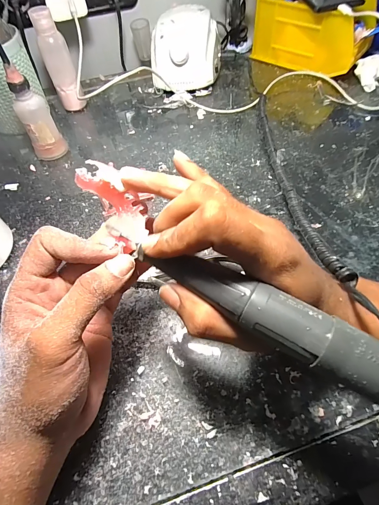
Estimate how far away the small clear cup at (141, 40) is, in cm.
48.5
